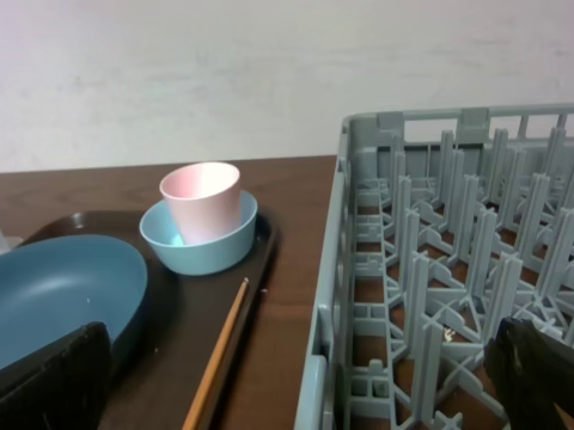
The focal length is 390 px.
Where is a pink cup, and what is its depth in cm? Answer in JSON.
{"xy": [200, 185], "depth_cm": 39.2}
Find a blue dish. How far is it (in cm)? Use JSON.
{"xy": [65, 282], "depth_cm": 37.9}
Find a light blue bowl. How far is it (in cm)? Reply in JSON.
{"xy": [203, 258], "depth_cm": 36.3}
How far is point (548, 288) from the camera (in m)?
0.293
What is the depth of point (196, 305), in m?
0.350
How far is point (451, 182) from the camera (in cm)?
40.2
